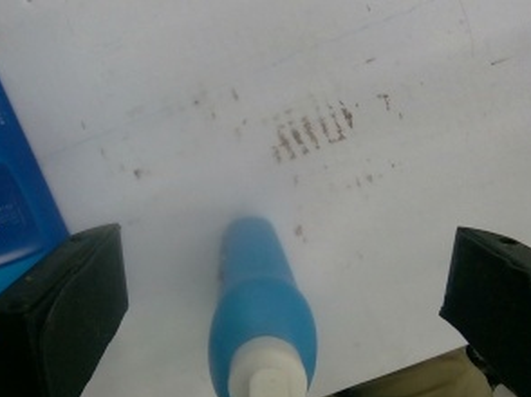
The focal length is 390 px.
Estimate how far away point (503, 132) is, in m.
0.33
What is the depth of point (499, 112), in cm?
32.8
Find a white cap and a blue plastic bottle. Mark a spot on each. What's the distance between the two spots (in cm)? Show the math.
White cap: at (268, 374), depth: about 15.5 cm
Blue plastic bottle: at (262, 343), depth: about 16.3 cm
Offset across the image: about 1.0 cm
Depth offset = 16.3 - 15.5 = 0.8 cm
Straight-line distance = sqrt(offset across the image^2 + depth offset^2) = sqrt(1.0^2 + 0.8^2) = 1.3 cm
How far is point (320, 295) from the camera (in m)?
0.35
